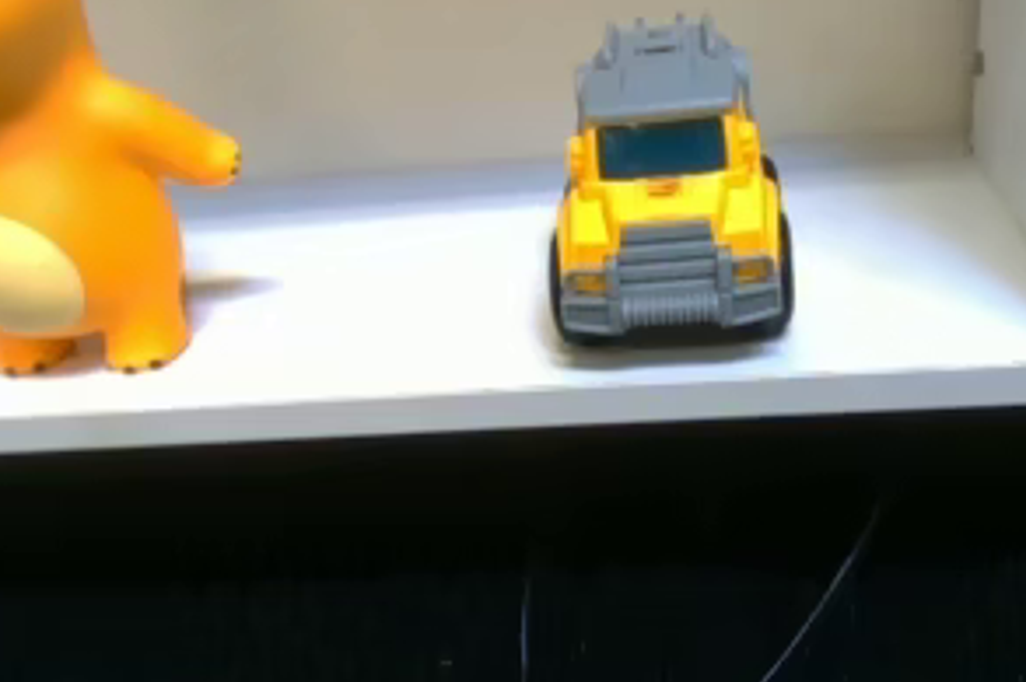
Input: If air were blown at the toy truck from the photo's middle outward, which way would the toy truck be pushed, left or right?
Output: right
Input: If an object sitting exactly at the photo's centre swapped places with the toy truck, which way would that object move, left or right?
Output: right
